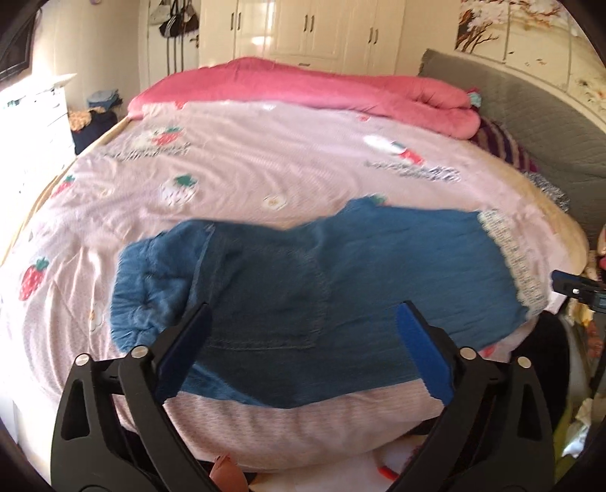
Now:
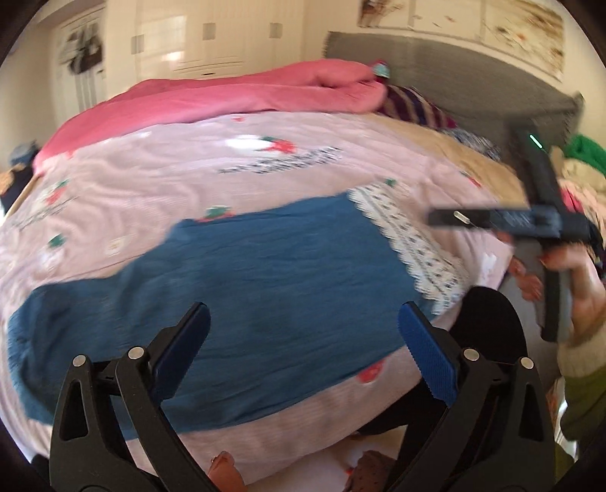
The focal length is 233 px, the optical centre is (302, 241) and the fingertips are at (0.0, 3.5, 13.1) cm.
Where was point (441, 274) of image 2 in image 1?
[533, 290]
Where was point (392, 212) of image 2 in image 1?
[505, 236]
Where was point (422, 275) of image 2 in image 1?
[520, 288]
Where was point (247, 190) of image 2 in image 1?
[396, 187]
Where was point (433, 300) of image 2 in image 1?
[527, 307]
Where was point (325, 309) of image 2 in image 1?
[472, 296]
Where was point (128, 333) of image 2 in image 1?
[329, 288]
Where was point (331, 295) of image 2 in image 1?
[475, 286]
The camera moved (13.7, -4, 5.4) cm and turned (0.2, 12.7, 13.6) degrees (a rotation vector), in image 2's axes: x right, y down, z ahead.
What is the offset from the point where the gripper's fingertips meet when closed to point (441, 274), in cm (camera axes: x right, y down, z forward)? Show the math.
In image 1: (533, 290)
Lens distortion: too large to triangulate
Depth by eye ~ 22.7 cm
Right of the camera ~ 15.6 cm
Down from the camera ~ 3.7 cm
From the fingertips = (right, down, depth) - fingertips = (15.6, 3.7, 22.7) - (0.0, 3.5, 13.1) = (15.6, 0.2, 9.6) cm
Between the fingers? no
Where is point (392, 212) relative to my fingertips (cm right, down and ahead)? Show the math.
In image 1: (505, 236)
Lens distortion: too large to triangulate
Depth by eye ~ 28.7 cm
Right of the camera ~ 11.8 cm
Down from the camera ~ -3.8 cm
From the fingertips = (right, down, depth) - fingertips = (11.8, -3.8, 28.7) - (0.0, 3.5, 13.1) = (11.8, -7.3, 15.6) cm
Between the fingers? no
